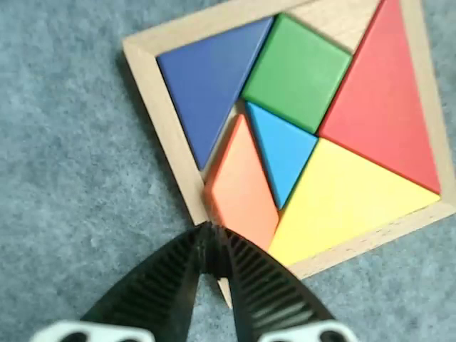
Q: To help someone find the dark blue triangle @ 207,79, should I tell them to look left of the big red triangle @ 381,107 in the image?
A: yes
B: no
A: A
Q: Asked which side of the small light blue triangle @ 281,146 the dark blue triangle @ 207,79 is on, which answer would be a lie, right or left?
A: left
B: right
A: B
Q: After a horizontal flip of the picture, would the big red triangle @ 381,107 sit further to the left or right than the small light blue triangle @ 281,146?
A: left
B: right
A: A
Q: If you removed whichever of the yellow triangle @ 342,200 or the orange parallelogram is further right in the image, which would remain?
A: the orange parallelogram
B: the yellow triangle
A: A
